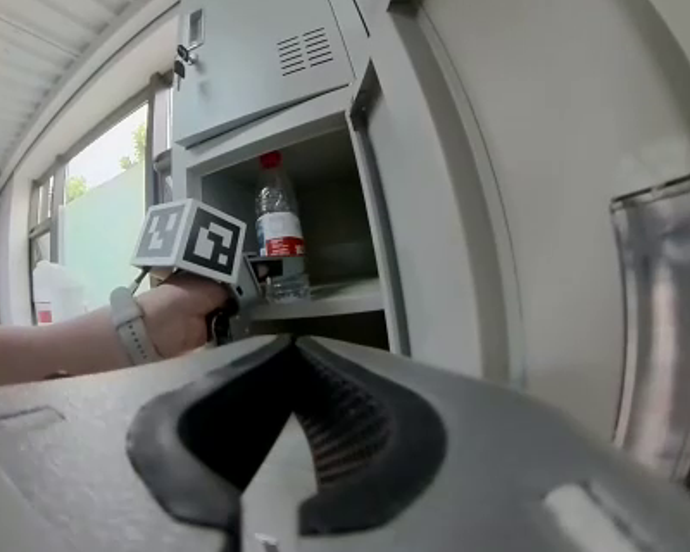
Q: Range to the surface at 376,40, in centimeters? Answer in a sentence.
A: The depth of the surface at 376,40 is 13.8 centimeters.
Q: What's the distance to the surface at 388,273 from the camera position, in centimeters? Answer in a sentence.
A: The surface at 388,273 is at a depth of 26.1 centimeters.
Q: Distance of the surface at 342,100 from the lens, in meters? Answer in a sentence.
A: The surface at 342,100 sits 0.250 meters from the camera.
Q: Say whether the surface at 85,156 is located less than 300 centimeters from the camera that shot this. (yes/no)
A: yes
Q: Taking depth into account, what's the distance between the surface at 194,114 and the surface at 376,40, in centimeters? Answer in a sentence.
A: The distance from the surface at 194,114 to the surface at 376,40 is 27.5 centimeters.
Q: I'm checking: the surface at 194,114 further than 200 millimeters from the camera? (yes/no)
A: yes
